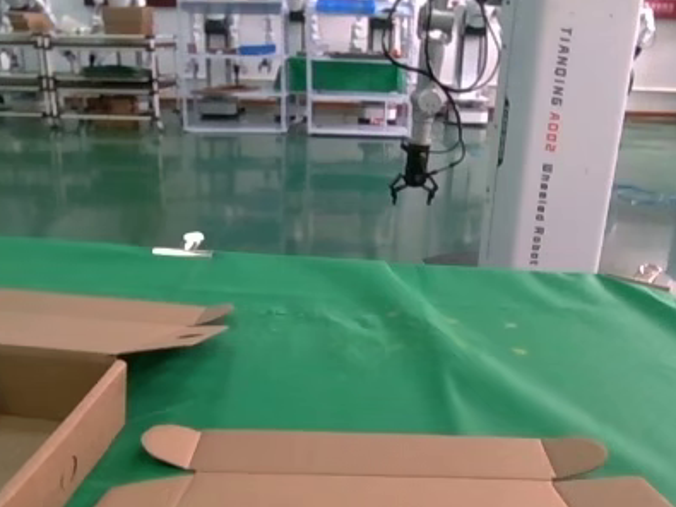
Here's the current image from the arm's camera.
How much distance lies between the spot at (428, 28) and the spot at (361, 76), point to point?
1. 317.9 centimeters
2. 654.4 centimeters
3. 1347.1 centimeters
1. 317.9 centimeters
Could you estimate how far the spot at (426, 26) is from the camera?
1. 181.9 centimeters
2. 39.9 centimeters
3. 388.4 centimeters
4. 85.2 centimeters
1. 181.9 centimeters
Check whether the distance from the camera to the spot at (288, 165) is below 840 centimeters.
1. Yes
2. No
1. Yes
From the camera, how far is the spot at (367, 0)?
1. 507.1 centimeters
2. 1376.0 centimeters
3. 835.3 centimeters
1. 507.1 centimeters
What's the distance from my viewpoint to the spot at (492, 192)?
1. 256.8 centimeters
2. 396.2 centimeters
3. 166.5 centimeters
3. 166.5 centimeters
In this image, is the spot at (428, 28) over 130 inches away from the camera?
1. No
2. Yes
1. No
